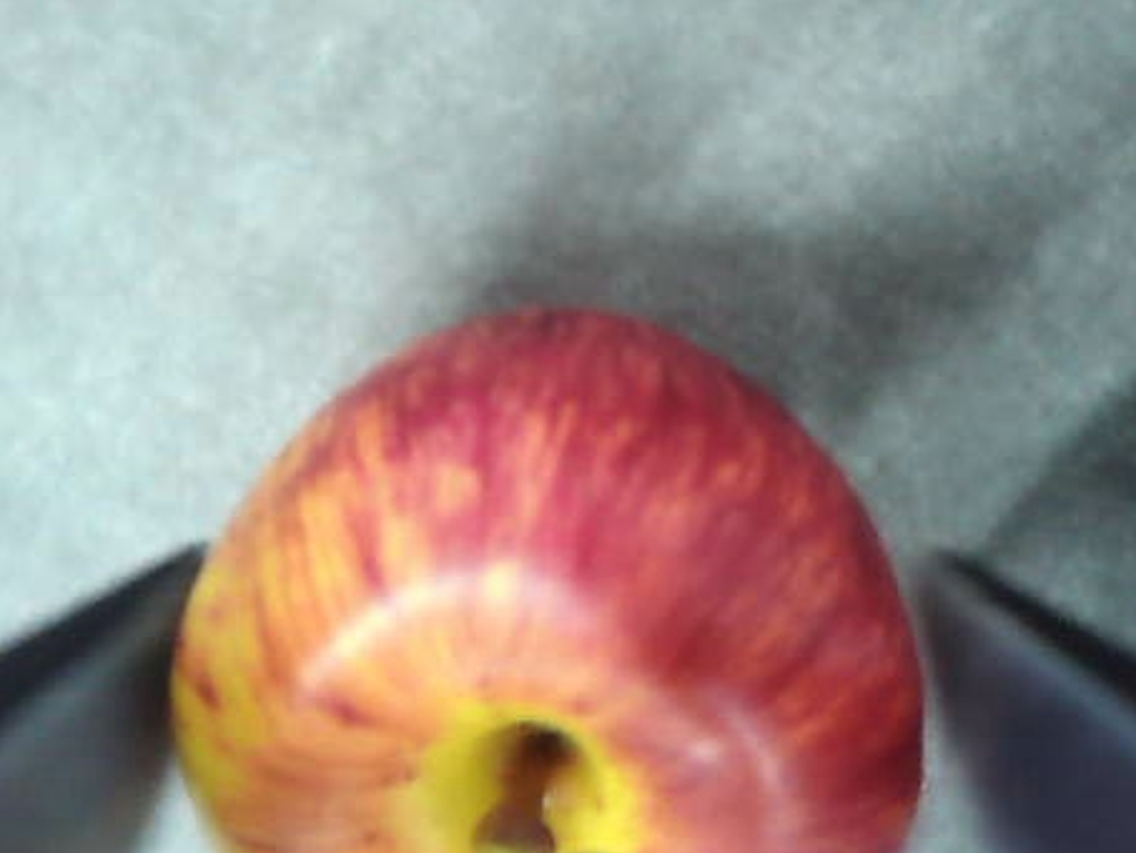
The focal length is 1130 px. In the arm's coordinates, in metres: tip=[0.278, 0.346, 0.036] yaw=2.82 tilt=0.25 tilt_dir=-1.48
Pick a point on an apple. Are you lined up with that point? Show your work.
Apple: pixel (545, 633)
Spot straight below the gripper: (575, 571)
Error right in the picture ≈ 0.002 m
Error up in the picture ≈ 0.010 m (measured parallel to the ground, though from here the point appears below the landing spot)
Picture right, in the arm's axes = (cos(yaw), sin(yaw)) = (cos(2.82), sin(2.82)) = (-0.949, 0.316)
Picture up, in the arm's axes = (-sin(yaw), cos(yaw)) = (-0.316, -0.949)
Move = error right * picture right + error up * picture up = 0.002 * (-0.949, 0.316) + 0.010 * (-0.316, -0.949) = (-0.005, -0.009) m
Goal = tip + move = (0.278, 0.346) + (-0.005, -0.009) = (0.273, 0.337) m
Length of the move = sqrt((-0.005)^2 + (-0.009)^2) = 0.010 m
Lined up (within 0.02 m)? 0.010 < 0.02, so yes
